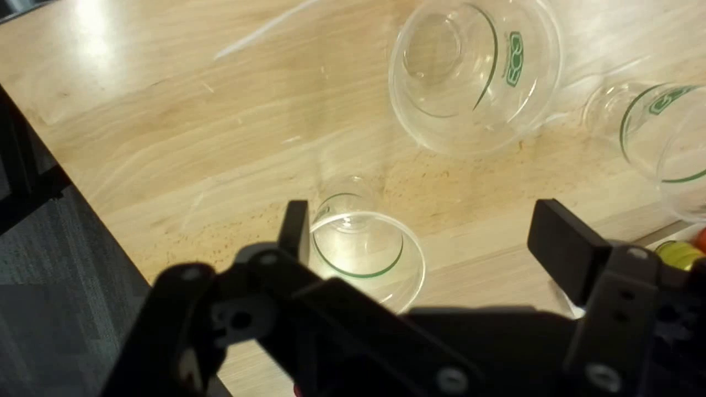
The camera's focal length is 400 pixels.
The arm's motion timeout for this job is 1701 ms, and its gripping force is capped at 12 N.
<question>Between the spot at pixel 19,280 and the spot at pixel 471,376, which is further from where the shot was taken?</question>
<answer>The spot at pixel 19,280 is further.</answer>
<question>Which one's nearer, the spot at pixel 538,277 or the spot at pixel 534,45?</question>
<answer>It's the spot at pixel 534,45.</answer>
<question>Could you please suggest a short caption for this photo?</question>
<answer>Clear cups on a wooden table</answer>
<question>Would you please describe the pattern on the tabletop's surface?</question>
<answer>Pale wood grain</answer>
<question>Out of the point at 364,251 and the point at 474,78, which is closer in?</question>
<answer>The nearer one is the point at 474,78.</answer>
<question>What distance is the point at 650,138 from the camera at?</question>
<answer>Its depth is about 0.271 metres.</answer>
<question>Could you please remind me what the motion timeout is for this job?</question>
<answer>1701 ms</answer>
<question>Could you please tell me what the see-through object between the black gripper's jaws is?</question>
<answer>It is a clear cup.</answer>
